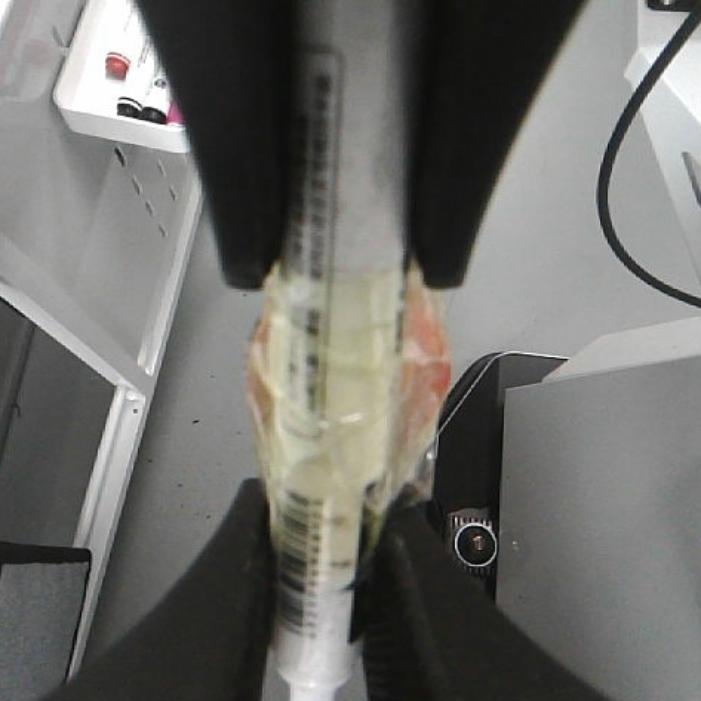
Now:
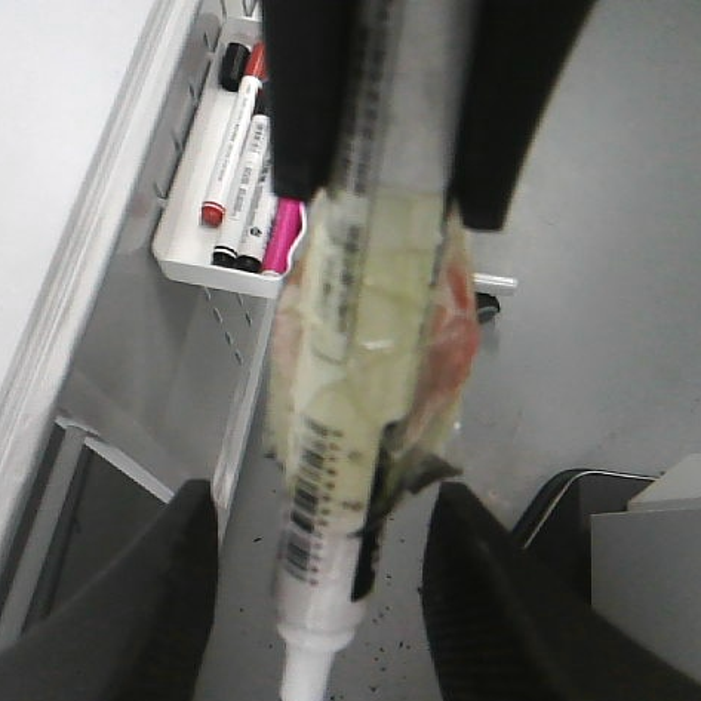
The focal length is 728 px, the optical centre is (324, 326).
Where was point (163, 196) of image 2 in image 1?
[65, 44]
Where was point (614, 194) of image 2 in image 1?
[553, 87]
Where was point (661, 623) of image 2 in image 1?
[559, 478]
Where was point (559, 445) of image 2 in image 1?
[486, 331]
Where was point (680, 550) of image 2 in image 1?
[579, 412]
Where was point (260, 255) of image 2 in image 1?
[164, 107]
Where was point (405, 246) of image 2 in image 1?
moved
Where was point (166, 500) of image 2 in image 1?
[86, 358]
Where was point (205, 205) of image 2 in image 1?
[109, 56]
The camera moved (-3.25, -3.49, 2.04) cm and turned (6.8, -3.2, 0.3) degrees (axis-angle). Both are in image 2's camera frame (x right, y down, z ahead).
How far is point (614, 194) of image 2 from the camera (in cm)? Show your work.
In image 1: (553, 87)
Lens distortion: small
Without the rotation = (553, 87) rotated by (-6.8, 3.2, -0.3) degrees = (590, 175)
Disparity in x = 590 - 614 = -24 px
Pixels from centre = 590 - 324 = 266 px
Depth = (focal length * move right - pixels from centre * move ahead) / disparity = (728 * (-3.25) - 266 * 2.04) / (-24) = (-2366 - 542.64) / (-24) = -2908.64 / (-24) = 121.2 cm
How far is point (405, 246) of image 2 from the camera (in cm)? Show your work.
In image 1: it moved, so can't triangulate
Depth ≈ 8.0 cm
